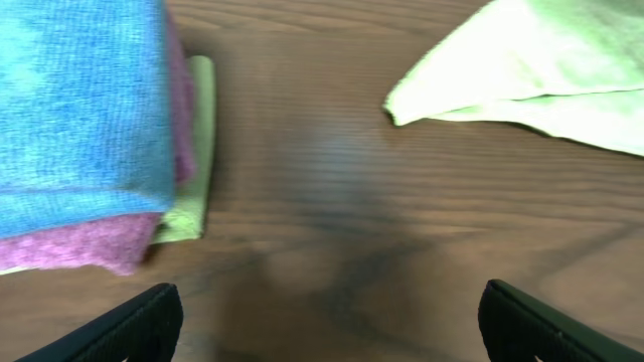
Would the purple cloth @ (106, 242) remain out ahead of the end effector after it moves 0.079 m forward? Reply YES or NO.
NO

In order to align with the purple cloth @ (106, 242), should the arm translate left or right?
left

